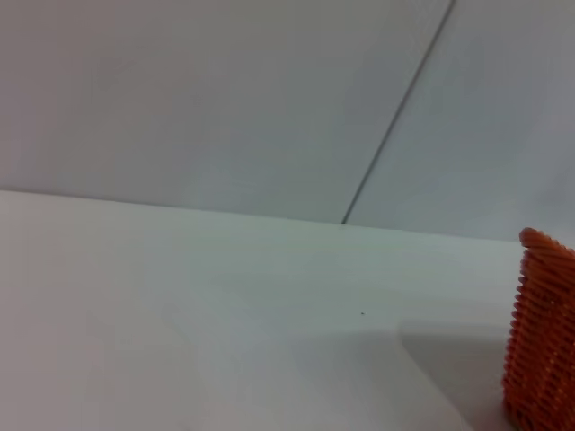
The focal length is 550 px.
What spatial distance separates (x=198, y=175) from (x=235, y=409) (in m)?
0.211

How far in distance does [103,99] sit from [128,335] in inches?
6.65

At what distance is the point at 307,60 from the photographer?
414 mm

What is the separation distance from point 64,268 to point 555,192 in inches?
20.85

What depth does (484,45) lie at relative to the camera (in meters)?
0.465

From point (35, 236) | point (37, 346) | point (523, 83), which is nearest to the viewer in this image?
point (37, 346)

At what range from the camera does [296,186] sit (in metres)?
0.480

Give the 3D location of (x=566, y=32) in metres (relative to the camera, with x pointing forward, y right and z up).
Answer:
(0.492, 0.254, 0.165)

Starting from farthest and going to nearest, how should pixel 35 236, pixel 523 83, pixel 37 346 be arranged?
pixel 523 83 → pixel 35 236 → pixel 37 346

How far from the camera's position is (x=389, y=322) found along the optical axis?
0.401 meters

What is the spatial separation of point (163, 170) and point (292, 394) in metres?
0.206

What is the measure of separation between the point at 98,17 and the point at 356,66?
7.61 inches

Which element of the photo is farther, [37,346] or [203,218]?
[203,218]

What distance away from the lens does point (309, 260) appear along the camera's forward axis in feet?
1.472

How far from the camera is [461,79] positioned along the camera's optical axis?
0.478m

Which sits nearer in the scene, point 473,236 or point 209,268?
point 209,268

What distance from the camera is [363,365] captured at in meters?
0.344

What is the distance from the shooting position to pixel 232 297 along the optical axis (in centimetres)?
36.4

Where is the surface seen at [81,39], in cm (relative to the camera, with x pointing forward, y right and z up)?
(35.0, -12.7, 11.4)

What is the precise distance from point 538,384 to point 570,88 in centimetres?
33.5

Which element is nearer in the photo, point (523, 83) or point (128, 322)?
point (128, 322)

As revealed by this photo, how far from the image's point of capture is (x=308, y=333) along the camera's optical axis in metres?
0.355

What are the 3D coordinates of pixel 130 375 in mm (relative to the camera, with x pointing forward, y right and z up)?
(274, -75, -79)
